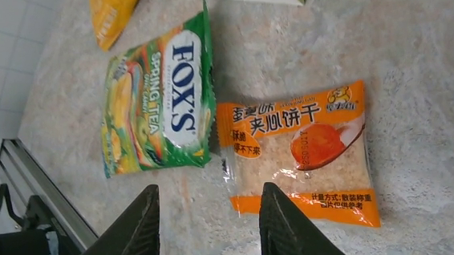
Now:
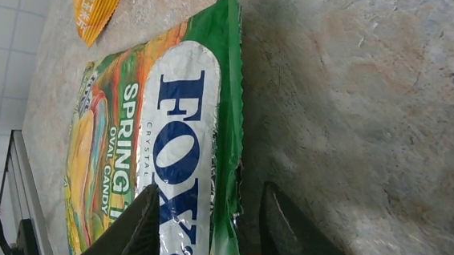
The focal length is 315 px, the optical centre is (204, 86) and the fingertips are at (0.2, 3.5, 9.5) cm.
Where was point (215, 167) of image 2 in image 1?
[201, 76]
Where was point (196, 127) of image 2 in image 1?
[192, 63]
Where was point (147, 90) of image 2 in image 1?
[166, 53]
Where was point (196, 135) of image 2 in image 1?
[191, 66]
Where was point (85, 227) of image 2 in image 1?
[130, 128]
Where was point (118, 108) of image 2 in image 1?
[148, 65]
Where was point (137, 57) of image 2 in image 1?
[156, 42]
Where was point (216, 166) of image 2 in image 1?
[201, 75]
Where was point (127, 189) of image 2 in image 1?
[158, 97]
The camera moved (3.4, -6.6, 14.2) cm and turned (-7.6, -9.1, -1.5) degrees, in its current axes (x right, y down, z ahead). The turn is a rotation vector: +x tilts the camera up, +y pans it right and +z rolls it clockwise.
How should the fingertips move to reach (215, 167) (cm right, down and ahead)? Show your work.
Match in image 1: (201, 76)
Lens distortion: small
With the camera's turn undone = (201, 76) rotated by (7.6, 9.1, 1.5) degrees = (253, 34)
Parallax in y = 34 - 167 = -133 px
Pixels from centre = 34 - 86 = -52 px
Depth = (focal length * move down - pixels from centre * move ahead) / parallax = (315 * (-6.6) - (-52) * 14.2) / (-133) = (-2079 - (-738.4)) / (-133) = -1340.6 / (-133) = 10.1 cm
Right of the camera = (x - centre x) * depth / focal length = (215 - 204) * 10.1 / 315 = 0.4 cm
Down from the camera = (y - centre y) * depth / focal length = (167 - 86) * 10.1 / 315 = 2.6 cm
From the fingertips = (right, down, depth) - fingertips = (0.4, 2.6, 10.1) - (0.2, 3.5, 9.5) = (0.2, -0.9, 0.6) cm
If I closed now, would that point be between the fingertips? maybe
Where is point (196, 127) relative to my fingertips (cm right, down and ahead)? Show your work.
Match in image 1: (192, 63)
Lens distortion: small
With the camera's turn undone = (192, 63) rotated by (7.6, 9.1, 1.5) degrees = (244, 20)
Parallax in y = 20 - 127 = -107 px
Pixels from centre = 20 - 86 = -66 px
Depth = (focal length * move down - pixels from centre * move ahead) / parallax = (315 * (-6.6) - (-66) * 14.2) / (-107) = (-2079 - (-937.2)) / (-107) = -1141.8 / (-107) = 10.7 cm
Right of the camera = (x - centre x) * depth / focal length = (196 - 204) * 10.7 / 315 = -0.3 cm
Down from the camera = (y - centre y) * depth / focal length = (127 - 86) * 10.7 / 315 = 1.4 cm
From the fingertips = (right, down, depth) - fingertips = (-0.3, 1.4, 10.7) - (0.2, 3.5, 9.5) = (-0.5, -2.1, 1.2) cm
If I closed now, would that point be between the fingertips? no
